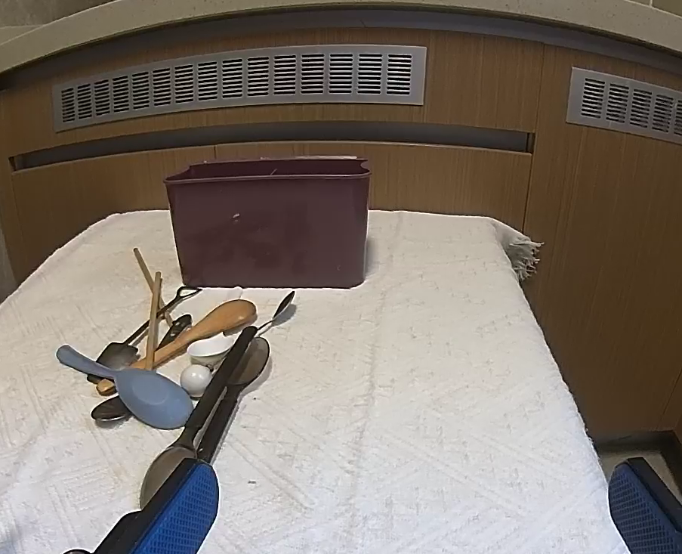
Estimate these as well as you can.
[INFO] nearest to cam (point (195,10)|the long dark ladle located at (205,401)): The long dark ladle located at (205,401)
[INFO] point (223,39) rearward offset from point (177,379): 25.9cm
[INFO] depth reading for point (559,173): 57.5cm
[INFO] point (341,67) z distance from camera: 56.5cm
